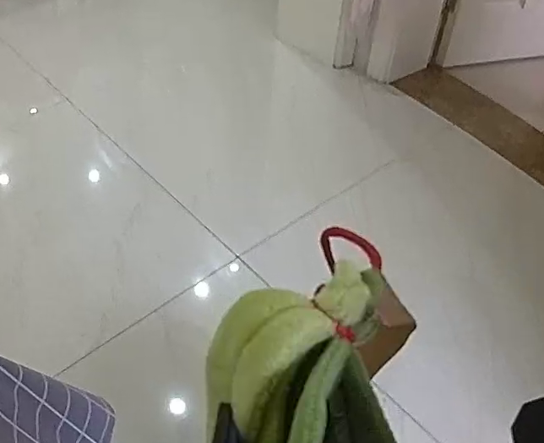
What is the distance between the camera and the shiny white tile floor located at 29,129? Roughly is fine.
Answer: 1.3 metres.
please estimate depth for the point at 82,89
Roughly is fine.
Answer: 1.5 metres.
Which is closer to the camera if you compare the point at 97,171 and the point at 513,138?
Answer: The point at 97,171.
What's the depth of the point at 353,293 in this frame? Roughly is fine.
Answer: 0.1 metres.
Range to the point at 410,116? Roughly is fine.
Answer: 1.5 metres.
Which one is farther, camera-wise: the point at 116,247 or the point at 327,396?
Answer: The point at 116,247.
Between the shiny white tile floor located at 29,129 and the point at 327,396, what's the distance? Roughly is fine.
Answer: 1.4 metres.
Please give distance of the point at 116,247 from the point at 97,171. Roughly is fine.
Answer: 0.3 metres.
